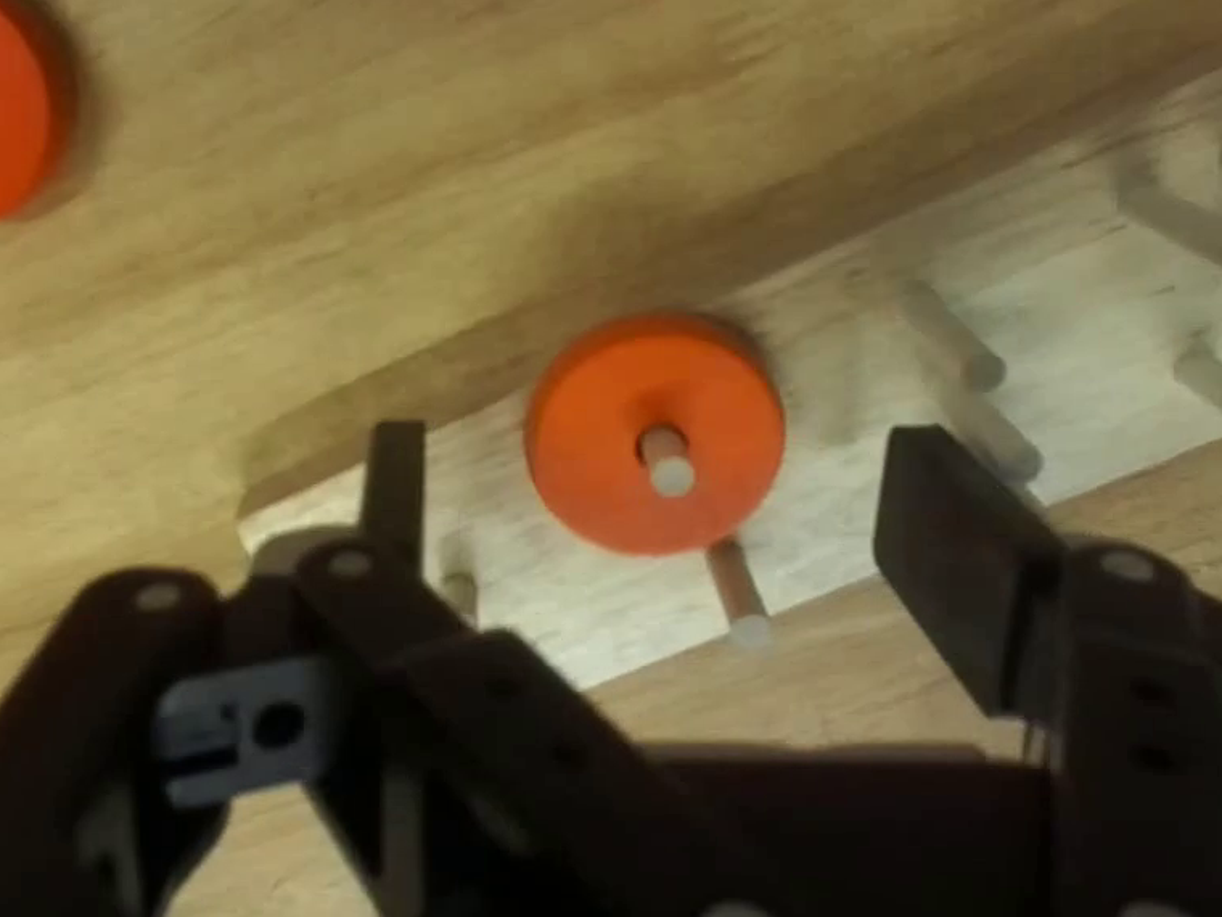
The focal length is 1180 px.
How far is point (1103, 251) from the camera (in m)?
0.17
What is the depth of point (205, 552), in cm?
20.5
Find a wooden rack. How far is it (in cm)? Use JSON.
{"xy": [594, 626], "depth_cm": 19.4}
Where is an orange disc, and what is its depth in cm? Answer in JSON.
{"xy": [608, 488], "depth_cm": 17.6}
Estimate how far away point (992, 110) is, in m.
0.17
